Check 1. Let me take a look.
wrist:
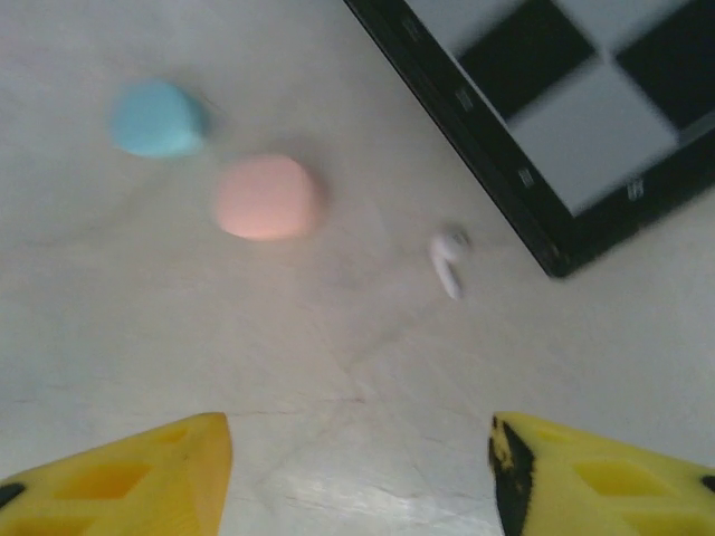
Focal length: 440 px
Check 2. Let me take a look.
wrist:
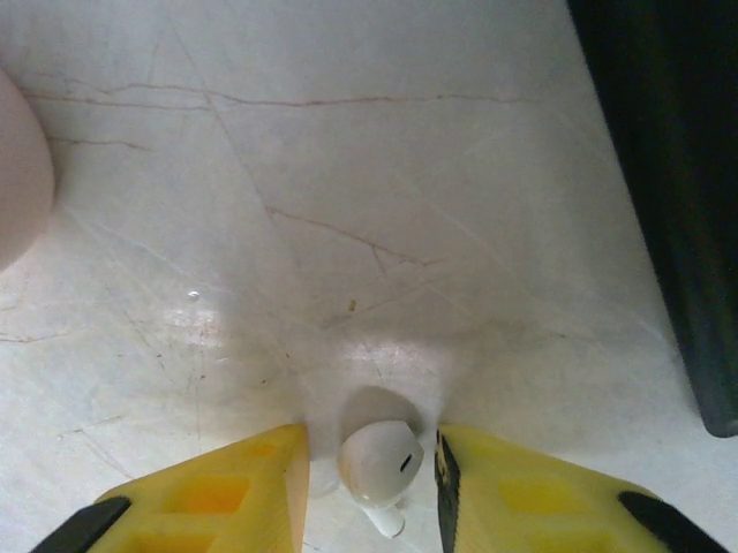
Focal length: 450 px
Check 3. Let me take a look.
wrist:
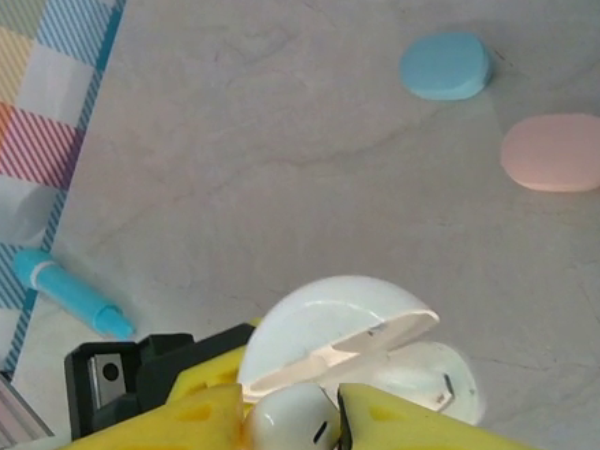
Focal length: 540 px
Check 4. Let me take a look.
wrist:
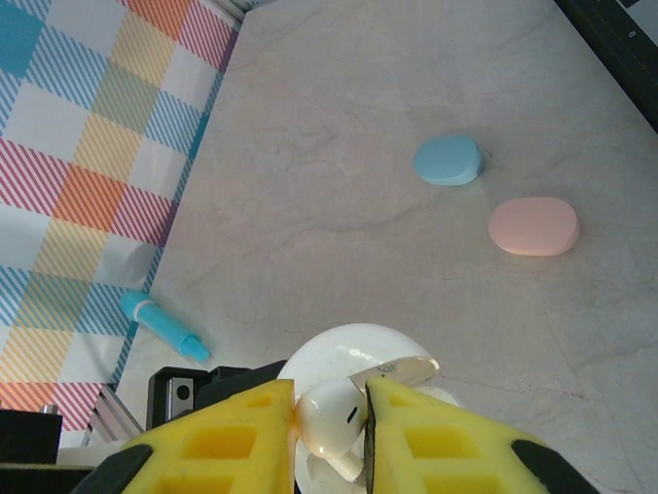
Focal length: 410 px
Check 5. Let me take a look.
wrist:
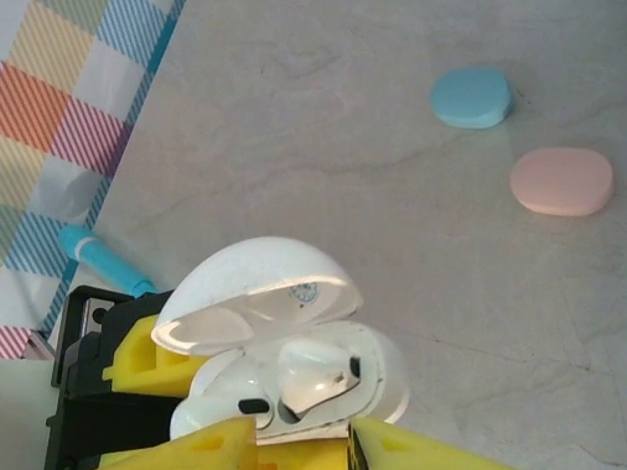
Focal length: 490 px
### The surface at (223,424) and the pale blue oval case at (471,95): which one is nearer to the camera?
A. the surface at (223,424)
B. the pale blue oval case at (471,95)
A

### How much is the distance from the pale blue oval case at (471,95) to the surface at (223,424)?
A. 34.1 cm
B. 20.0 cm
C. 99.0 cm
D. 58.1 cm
A

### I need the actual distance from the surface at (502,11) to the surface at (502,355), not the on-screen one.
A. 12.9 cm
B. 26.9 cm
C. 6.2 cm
B

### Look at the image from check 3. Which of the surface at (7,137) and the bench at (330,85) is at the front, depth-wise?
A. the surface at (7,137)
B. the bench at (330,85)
B

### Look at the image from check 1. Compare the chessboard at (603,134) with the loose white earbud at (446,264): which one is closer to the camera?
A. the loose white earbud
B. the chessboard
B

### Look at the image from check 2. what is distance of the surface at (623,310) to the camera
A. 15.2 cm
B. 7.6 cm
B

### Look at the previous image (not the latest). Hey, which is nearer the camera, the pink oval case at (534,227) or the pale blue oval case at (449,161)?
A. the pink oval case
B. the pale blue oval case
A

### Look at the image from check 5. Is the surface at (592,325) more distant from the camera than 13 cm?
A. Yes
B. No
A

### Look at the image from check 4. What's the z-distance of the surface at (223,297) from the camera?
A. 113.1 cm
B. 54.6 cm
B

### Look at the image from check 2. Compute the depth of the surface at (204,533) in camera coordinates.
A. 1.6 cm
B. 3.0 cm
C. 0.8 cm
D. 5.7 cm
D

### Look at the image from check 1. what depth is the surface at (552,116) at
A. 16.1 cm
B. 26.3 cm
A

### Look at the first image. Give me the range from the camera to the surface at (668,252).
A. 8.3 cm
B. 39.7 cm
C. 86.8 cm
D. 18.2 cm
D

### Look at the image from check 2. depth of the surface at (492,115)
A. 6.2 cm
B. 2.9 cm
A

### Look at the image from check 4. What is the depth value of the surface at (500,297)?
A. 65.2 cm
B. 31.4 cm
B

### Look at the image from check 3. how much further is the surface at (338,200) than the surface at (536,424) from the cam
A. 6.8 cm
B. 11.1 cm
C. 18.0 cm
B

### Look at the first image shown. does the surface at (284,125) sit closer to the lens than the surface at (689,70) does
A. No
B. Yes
A

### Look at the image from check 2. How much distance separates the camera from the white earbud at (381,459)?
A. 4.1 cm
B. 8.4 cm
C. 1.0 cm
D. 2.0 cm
B

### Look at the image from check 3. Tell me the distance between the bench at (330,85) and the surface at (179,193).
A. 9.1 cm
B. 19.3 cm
B

